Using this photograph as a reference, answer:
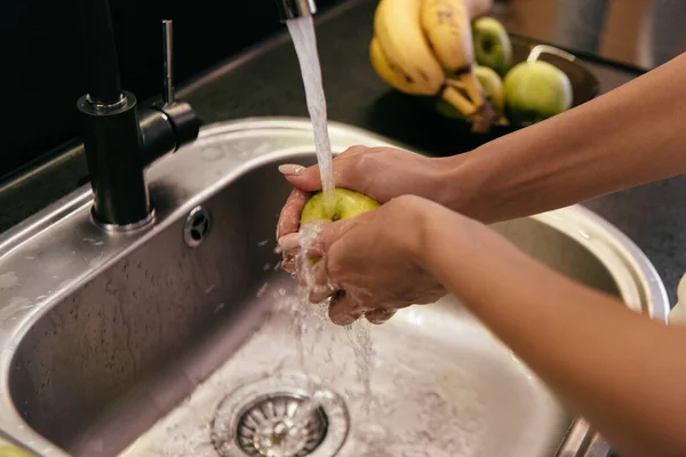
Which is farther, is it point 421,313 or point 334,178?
point 421,313

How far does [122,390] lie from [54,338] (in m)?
0.12

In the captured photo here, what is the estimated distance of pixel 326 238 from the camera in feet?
1.98

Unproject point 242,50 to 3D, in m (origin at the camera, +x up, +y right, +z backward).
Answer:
(0.27, -0.15, -1.10)

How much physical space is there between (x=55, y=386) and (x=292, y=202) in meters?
0.28

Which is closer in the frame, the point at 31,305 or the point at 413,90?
the point at 31,305

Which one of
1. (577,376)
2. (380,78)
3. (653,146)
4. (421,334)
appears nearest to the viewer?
(577,376)

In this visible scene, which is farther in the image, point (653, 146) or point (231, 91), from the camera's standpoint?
point (231, 91)

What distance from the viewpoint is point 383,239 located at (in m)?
0.51

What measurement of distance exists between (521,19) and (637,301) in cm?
91

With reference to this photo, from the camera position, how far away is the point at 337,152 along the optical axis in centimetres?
88

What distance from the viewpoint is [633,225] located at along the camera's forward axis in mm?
820

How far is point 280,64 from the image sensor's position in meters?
1.09

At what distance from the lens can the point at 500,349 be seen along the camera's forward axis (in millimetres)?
846

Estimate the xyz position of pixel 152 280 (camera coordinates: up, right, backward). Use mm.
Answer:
(-54, -198, -749)

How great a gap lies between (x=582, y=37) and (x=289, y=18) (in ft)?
3.38

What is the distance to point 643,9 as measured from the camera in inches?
63.7

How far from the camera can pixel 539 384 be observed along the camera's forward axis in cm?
80

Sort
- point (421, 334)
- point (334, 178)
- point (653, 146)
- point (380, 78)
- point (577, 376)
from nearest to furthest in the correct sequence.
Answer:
point (577, 376) → point (653, 146) → point (334, 178) → point (421, 334) → point (380, 78)

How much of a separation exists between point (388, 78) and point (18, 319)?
1.78 ft

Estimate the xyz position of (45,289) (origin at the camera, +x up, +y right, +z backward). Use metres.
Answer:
(-0.06, -0.27, -0.66)

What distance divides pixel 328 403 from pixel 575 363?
48cm

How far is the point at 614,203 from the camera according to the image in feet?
2.81
